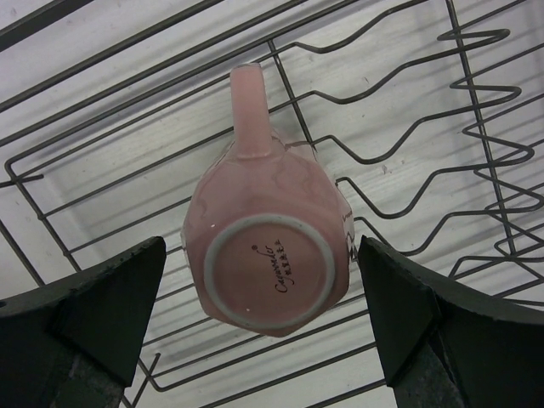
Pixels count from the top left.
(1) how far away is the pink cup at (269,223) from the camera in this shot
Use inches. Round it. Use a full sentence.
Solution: The pink cup at (269,223) sits 5 inches from the camera.
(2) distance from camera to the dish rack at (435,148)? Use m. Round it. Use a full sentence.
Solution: From the lens, the dish rack at (435,148) is about 0.25 meters away.
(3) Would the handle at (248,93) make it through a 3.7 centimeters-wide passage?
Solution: Yes.
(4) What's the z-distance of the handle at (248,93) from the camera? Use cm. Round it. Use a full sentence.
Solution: The handle at (248,93) is at a depth of 15 centimeters.
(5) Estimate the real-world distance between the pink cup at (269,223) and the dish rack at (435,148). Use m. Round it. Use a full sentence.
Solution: The distance of the pink cup at (269,223) from the dish rack at (435,148) is about 0.19 meters.
